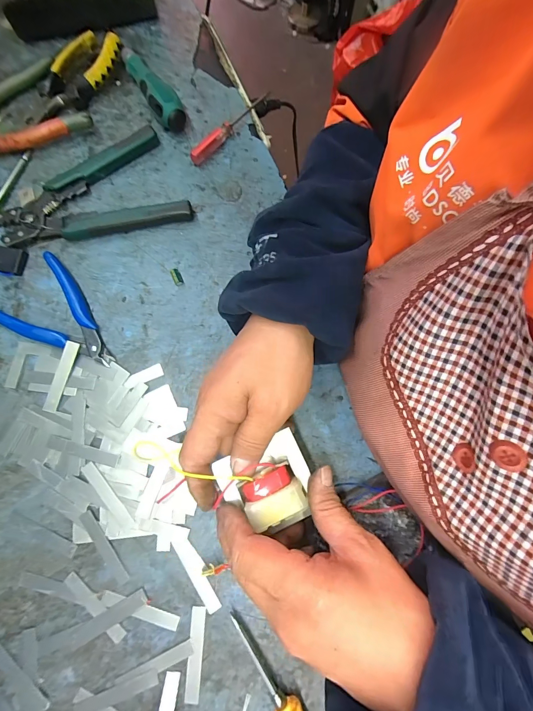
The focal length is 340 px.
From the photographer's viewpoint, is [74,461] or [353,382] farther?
[74,461]

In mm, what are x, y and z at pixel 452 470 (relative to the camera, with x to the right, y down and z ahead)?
(113, 70, 206)

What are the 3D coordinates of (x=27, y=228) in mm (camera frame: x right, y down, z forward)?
(-234, -124, 331)

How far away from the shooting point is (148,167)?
14.30 inches

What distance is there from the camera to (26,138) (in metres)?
0.346

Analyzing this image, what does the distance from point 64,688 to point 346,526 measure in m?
0.261

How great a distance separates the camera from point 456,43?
16.0 centimetres

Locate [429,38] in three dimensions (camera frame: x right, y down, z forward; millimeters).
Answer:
(113, -221, 236)

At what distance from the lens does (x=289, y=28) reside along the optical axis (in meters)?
1.549

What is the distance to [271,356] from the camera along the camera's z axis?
0.740ft

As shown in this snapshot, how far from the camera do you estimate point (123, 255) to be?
1.120 ft

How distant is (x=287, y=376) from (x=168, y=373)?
14.1 centimetres

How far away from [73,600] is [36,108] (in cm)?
48.3

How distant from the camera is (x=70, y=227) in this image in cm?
32.9

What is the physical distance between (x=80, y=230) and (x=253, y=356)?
235 mm

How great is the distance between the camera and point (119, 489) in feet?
0.963

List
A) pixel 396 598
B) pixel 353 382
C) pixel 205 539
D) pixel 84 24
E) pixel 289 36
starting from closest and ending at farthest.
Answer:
pixel 396 598, pixel 353 382, pixel 205 539, pixel 84 24, pixel 289 36

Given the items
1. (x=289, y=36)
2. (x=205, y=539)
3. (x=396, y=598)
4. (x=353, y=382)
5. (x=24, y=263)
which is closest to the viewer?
(x=396, y=598)

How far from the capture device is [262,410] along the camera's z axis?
22.4 cm

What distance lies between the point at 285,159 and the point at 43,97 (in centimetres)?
115.9

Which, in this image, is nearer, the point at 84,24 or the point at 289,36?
the point at 84,24

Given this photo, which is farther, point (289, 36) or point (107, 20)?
point (289, 36)

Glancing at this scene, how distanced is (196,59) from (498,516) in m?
0.523
